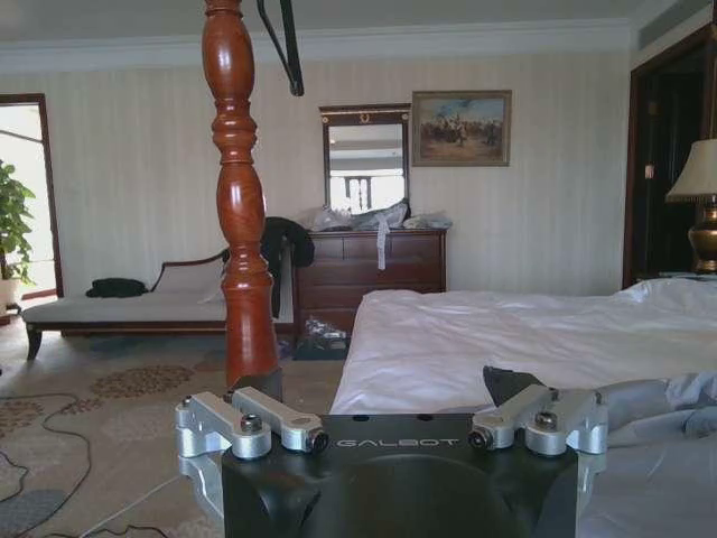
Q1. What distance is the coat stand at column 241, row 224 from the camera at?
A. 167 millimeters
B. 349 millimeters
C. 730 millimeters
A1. C. 730 millimeters

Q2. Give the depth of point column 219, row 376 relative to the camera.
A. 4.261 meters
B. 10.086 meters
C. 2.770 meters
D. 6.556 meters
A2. C. 2.770 meters

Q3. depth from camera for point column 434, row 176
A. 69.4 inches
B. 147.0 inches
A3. B. 147.0 inches

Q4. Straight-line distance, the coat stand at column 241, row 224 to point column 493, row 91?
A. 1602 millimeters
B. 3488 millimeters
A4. B. 3488 millimeters

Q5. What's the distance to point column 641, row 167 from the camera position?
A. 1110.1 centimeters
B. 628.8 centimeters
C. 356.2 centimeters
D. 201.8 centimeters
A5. C. 356.2 centimeters

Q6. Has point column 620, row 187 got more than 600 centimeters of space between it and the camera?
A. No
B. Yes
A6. A. No

